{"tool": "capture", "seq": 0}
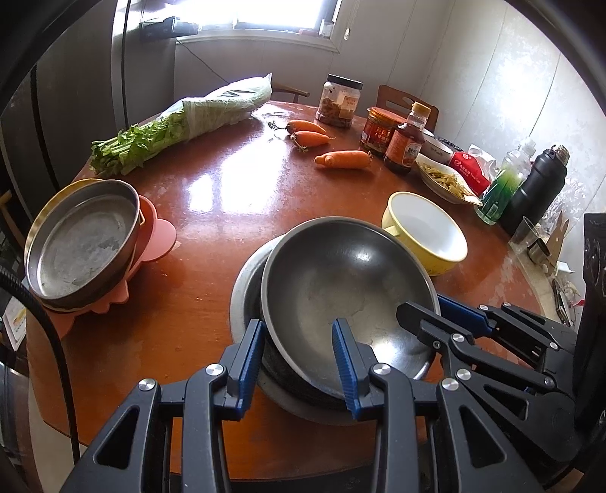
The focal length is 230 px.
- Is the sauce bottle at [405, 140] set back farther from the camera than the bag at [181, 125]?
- Yes.
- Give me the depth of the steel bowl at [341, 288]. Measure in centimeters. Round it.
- Estimated at 16 cm.
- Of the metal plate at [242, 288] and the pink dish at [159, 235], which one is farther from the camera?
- The pink dish, I'd say.
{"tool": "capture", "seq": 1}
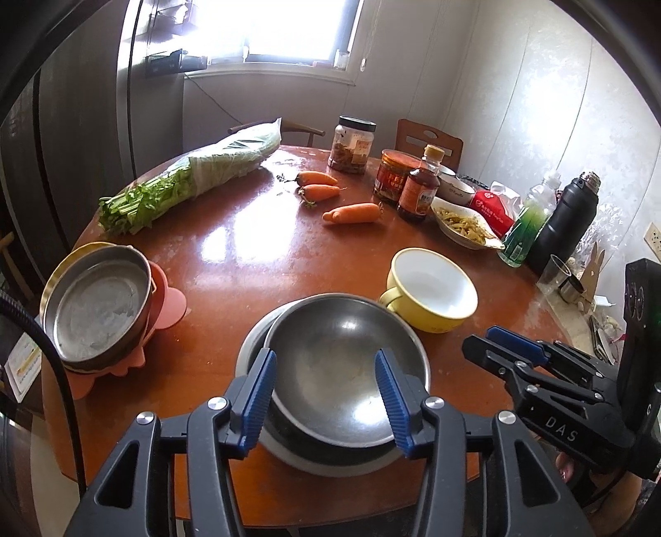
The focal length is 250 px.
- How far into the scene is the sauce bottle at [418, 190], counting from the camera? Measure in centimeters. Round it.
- Around 41 cm.
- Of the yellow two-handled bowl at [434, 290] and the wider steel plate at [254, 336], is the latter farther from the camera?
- No.
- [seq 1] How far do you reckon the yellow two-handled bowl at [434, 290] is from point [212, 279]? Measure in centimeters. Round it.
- Roughly 27 cm in a straight line.
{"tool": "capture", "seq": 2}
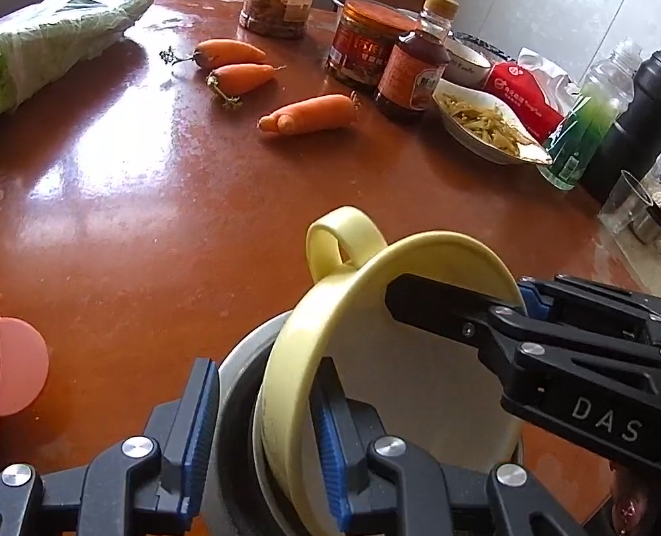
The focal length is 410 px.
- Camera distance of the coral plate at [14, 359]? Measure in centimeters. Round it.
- Depth: 13 cm.
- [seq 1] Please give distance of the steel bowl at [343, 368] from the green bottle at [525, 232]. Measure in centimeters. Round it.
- About 47 cm, straight-line.
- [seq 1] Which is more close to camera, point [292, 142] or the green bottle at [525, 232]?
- The nearer one is the green bottle at [525, 232].
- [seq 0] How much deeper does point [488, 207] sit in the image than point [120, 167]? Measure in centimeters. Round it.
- The gap is 13 cm.
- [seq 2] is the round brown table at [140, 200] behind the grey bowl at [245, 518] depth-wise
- Yes.
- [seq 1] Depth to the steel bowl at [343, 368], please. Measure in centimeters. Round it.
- Looks like 18 cm.
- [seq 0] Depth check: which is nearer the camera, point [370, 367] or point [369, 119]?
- That's point [370, 367].
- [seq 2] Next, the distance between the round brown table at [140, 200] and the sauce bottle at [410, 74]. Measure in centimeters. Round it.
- roughly 30 cm
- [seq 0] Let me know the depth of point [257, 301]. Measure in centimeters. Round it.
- Somewhere near 14 cm.
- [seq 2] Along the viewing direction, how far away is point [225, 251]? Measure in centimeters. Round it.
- Its depth is about 24 cm.
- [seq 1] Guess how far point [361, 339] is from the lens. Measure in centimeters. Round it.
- It's roughly 19 cm from the lens.
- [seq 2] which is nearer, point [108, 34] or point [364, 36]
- Point [108, 34], by the look of it.
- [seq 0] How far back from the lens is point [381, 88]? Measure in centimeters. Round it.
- The depth is 93 cm.
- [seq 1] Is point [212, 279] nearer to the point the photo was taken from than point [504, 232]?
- Yes.
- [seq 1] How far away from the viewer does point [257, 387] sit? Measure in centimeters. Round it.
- The camera is 9 cm from point [257, 387].
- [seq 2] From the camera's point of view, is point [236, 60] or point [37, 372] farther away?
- Point [236, 60] is deeper.
